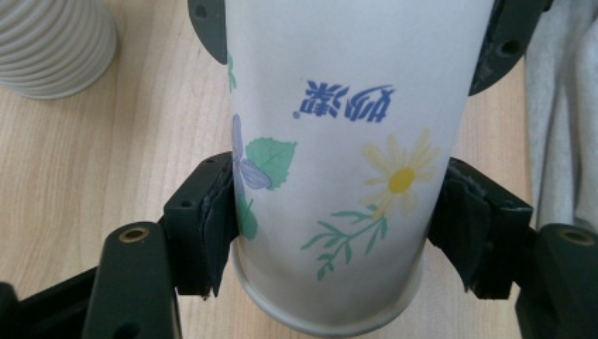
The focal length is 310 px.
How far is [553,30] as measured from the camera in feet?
0.66

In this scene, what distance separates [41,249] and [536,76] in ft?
1.01

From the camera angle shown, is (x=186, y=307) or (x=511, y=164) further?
(x=511, y=164)

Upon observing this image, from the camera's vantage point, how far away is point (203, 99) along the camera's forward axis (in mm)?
179

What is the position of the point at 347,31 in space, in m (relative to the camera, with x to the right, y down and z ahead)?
(0.008, -0.022, 0.049)

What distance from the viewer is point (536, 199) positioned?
18.2 centimetres

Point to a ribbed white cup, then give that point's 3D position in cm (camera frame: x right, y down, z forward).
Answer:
(51, 43), at (-11.7, -6.0, 14.4)

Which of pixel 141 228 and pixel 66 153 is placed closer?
pixel 141 228

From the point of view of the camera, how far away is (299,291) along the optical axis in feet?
0.23

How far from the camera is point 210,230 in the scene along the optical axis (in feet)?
0.22

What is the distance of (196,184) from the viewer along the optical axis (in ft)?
0.24

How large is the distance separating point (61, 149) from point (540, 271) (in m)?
0.21

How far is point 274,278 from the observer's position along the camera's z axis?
0.07m

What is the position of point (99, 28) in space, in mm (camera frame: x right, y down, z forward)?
(-109, -77, 165)

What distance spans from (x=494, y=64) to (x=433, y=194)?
0.096 feet

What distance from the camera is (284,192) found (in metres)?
0.06

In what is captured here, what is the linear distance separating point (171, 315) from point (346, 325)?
46 millimetres

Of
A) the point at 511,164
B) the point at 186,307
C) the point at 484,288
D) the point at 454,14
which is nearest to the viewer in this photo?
the point at 454,14

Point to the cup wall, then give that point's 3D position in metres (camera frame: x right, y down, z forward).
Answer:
(339, 157), at (0.007, -0.002, 0.056)
